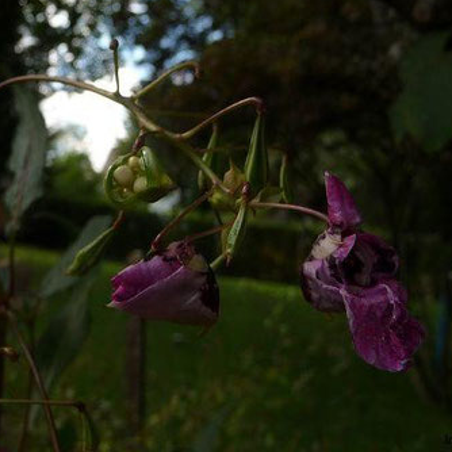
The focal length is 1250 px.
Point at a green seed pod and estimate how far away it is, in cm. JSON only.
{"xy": [257, 157], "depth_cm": 26.8}
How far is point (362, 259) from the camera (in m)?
0.246
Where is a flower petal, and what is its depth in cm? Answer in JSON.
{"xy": [177, 299], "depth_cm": 25.1}
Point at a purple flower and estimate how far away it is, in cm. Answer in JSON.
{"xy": [360, 284], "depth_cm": 24.5}
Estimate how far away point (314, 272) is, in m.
0.248
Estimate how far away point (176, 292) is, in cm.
25.1
